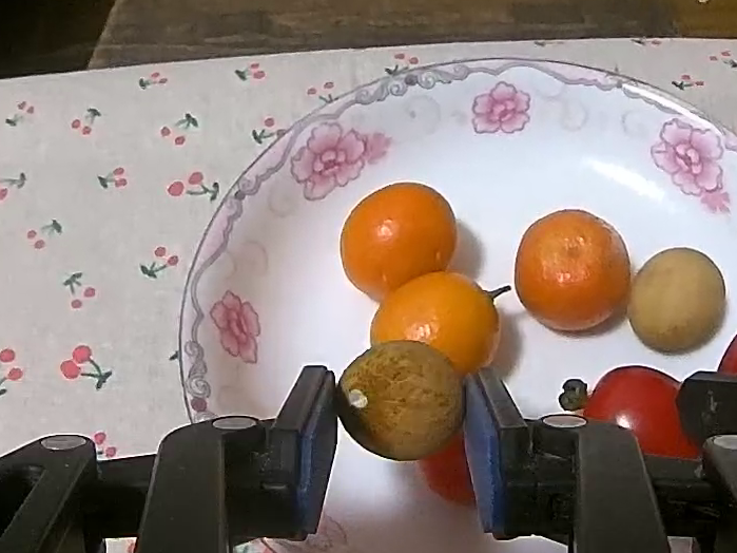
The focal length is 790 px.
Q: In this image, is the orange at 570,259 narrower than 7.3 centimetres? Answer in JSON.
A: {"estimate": true}
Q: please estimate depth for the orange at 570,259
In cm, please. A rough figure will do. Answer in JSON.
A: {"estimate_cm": 22}
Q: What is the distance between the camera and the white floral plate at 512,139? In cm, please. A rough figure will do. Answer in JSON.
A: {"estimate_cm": 27}
